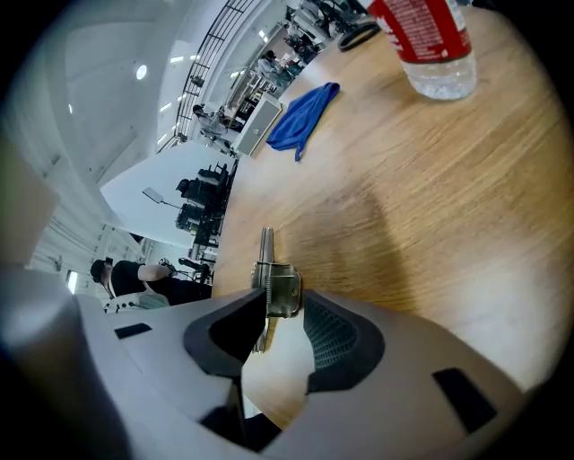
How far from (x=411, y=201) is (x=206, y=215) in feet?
5.705

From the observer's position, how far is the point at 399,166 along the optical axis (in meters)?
0.085

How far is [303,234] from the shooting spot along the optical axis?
162 millimetres

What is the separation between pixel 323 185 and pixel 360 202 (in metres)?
0.057

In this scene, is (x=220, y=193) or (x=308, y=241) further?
(x=220, y=193)

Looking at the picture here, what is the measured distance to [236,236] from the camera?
39.0 cm

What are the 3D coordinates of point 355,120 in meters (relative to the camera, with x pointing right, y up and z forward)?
(0.085, 0.130, 0.130)

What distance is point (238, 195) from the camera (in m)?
0.531

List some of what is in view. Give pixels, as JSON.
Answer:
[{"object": "metal latch", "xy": [277, 285]}]

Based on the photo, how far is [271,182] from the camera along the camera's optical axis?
0.282 meters

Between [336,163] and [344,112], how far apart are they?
8.9 cm

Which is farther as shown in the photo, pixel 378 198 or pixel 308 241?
pixel 308 241

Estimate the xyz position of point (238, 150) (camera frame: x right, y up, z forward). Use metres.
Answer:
(-0.207, 0.332, 0.521)

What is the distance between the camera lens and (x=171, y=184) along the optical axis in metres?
2.590

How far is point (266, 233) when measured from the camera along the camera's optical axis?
8.48 inches

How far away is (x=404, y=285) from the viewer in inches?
2.69

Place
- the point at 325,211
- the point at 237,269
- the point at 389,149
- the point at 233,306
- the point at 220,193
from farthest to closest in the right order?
1. the point at 220,193
2. the point at 237,269
3. the point at 325,211
4. the point at 389,149
5. the point at 233,306

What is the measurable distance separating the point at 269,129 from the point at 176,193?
11.047 ft
